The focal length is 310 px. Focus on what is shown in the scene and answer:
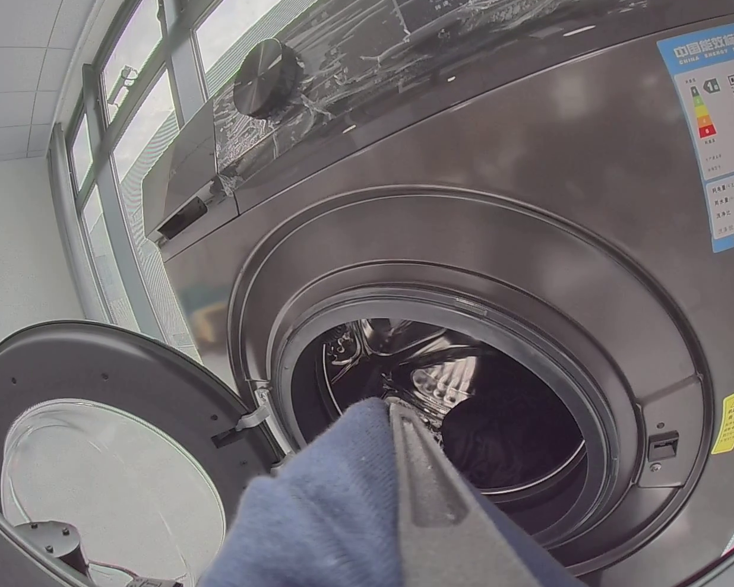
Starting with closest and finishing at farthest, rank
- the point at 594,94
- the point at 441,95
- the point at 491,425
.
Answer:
the point at 594,94 < the point at 441,95 < the point at 491,425

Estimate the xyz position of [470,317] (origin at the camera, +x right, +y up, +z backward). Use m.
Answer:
(0.064, -0.016, -0.188)

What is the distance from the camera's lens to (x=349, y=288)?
234mm

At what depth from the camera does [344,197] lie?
20.1 centimetres

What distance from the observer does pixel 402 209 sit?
0.186 metres

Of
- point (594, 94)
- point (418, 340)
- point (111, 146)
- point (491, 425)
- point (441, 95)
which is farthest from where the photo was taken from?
point (111, 146)

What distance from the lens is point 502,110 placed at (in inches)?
5.20

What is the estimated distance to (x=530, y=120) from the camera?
128 mm

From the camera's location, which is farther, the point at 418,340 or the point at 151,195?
the point at 418,340

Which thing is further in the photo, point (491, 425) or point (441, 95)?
point (491, 425)

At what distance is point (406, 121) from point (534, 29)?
0.086 meters

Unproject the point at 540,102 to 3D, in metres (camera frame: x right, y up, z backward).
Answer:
(0.088, 0.093, -0.122)

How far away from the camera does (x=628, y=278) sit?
13.5cm

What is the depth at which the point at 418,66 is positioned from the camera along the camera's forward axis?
0.138m

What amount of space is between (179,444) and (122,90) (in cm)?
245.3

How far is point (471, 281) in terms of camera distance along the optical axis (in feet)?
0.612

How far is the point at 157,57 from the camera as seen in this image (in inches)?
49.45

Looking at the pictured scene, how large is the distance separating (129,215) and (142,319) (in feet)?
2.709

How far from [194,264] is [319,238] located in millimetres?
194

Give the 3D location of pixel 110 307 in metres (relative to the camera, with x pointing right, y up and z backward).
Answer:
(-2.443, -0.221, -2.467)

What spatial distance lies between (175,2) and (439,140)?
2014 millimetres

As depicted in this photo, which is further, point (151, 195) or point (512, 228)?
point (151, 195)

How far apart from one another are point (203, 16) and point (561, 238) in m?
1.878
